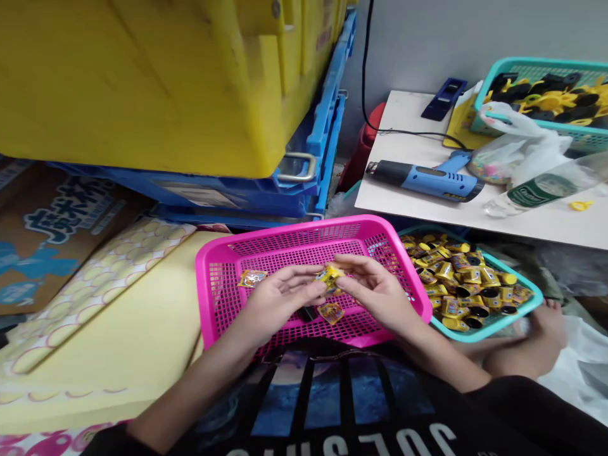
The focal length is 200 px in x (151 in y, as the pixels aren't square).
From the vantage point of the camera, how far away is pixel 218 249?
36.2cm

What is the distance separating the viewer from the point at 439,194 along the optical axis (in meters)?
0.431

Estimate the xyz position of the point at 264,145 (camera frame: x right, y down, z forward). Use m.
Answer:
(-0.037, -0.104, 0.193)

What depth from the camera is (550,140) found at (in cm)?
38.6

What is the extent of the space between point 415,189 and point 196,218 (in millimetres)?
536

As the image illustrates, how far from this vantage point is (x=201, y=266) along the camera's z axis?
1.111 ft

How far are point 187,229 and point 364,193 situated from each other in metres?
0.438

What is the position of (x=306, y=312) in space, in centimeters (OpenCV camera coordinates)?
(0.6, 21.4, 37.8)

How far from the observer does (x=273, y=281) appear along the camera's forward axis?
0.236 metres

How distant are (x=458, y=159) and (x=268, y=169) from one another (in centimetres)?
50.0

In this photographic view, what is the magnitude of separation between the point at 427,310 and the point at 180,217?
0.592 metres

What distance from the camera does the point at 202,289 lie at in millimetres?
328

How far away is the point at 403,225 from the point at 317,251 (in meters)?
0.338

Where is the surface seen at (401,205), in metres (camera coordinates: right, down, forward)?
(0.235, -0.071, 0.463)

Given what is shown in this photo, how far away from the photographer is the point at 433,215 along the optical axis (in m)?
0.447

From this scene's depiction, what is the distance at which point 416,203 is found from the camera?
0.462 m

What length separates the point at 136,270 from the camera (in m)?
0.422

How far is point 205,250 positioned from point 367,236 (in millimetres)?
311
